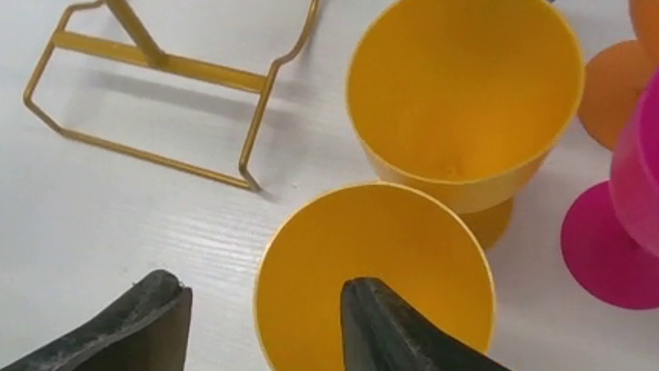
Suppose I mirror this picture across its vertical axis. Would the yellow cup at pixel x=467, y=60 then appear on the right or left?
left
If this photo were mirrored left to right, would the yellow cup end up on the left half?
yes
